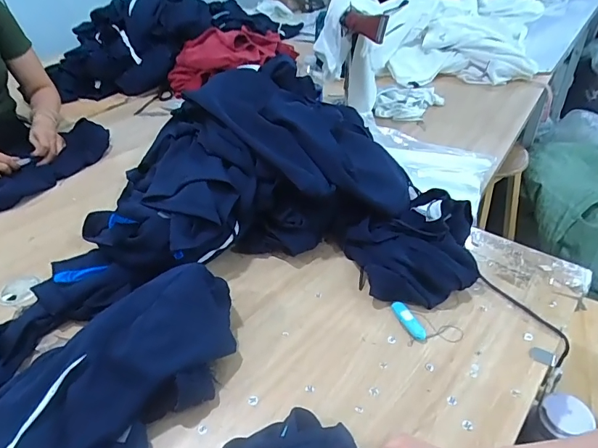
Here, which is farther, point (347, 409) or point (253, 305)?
point (253, 305)

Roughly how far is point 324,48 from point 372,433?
2.901 feet

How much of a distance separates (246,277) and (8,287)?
15.25 inches

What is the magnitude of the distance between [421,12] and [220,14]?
683mm

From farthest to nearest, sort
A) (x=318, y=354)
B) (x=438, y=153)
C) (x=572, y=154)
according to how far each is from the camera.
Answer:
1. (x=572, y=154)
2. (x=438, y=153)
3. (x=318, y=354)

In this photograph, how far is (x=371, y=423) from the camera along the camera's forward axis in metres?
0.48

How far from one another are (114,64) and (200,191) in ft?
3.18

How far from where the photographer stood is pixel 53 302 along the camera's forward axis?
1.995 ft

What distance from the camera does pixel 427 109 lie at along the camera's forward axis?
1.24 meters

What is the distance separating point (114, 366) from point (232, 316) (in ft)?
0.58

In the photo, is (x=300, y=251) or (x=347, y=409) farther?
(x=300, y=251)

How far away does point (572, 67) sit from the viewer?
2.05 m

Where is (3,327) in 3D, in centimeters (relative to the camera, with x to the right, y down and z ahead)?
(-41.4, 14.5, 58.4)

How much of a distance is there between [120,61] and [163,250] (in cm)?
100.4

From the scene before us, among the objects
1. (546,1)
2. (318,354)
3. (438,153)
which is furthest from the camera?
(546,1)

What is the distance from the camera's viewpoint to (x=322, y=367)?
0.54 m

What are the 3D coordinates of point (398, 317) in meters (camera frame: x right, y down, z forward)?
(0.140, 0.133, 0.592)

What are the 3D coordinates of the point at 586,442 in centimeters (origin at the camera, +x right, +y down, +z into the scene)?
(21.8, 16.6, 31.7)

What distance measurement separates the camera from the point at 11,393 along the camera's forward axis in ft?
1.57

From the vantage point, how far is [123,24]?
1388 millimetres

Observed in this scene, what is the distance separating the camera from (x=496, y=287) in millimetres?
628

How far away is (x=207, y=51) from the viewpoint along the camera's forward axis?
1.30 meters

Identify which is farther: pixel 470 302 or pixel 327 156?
pixel 327 156
